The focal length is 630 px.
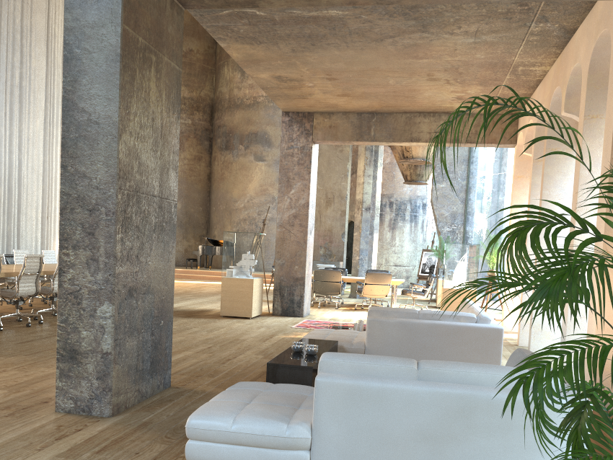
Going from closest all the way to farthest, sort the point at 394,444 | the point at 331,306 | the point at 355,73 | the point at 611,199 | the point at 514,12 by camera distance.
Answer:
the point at 611,199 < the point at 394,444 < the point at 514,12 < the point at 355,73 < the point at 331,306

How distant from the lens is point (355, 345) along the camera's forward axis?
6441 mm

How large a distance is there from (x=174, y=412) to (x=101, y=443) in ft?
2.82

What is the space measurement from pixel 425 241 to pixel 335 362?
73.3 feet

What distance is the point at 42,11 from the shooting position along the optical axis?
18.0 meters

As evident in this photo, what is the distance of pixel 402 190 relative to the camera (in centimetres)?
2510

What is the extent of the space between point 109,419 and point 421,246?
70.9ft

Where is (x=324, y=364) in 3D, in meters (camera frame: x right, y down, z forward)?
(0.10, 0.72, 3.32)

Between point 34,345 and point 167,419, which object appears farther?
point 34,345

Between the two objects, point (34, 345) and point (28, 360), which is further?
point (34, 345)

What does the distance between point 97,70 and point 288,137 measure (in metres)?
7.76

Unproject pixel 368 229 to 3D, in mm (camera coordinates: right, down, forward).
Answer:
(1764, 2, 18070)

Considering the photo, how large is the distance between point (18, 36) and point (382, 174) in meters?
13.7

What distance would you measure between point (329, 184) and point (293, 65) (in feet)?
32.5

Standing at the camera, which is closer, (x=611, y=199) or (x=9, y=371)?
(x=611, y=199)

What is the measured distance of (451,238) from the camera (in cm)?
1786

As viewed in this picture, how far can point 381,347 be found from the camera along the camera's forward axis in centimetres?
640

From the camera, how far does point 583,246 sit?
7.13 ft

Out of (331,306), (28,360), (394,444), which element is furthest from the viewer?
(331,306)

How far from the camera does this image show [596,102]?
261 inches

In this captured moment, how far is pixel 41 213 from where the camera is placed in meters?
18.0

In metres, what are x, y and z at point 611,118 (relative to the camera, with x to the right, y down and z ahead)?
(2.63, -0.95, 5.66)

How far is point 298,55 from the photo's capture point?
28.7ft
